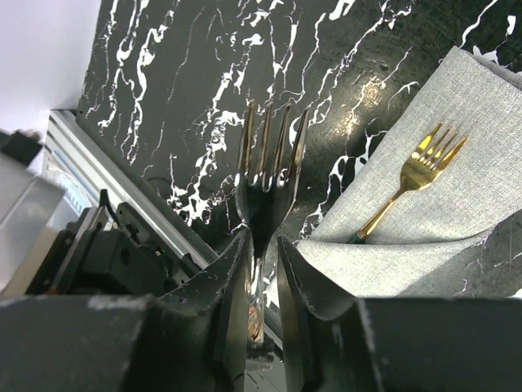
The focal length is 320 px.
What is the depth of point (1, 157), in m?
0.089
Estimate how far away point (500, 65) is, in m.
0.208
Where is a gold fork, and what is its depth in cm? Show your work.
Pixel: (428, 161)
Endpoints: (359, 243), (440, 147)
Apparent size = sqrt((440 - 359)^2 + (243 - 147)^2) = 126 px
Real size ≈ 9.6 cm
Distance from the camera = focal length * real size / apparent size = 320 * 9.6 / 126 = 24.4 cm
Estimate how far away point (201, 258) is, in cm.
40.8
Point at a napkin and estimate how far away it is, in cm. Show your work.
Pixel: (471, 94)
Endpoints: (381, 142), (491, 229)
Apparent size = sqrt((491 - 381)^2 + (229 - 142)^2) = 140 px
Real size ≈ 9.5 cm
Distance from the camera = focal length * real size / apparent size = 320 * 9.5 / 140 = 21.7 cm
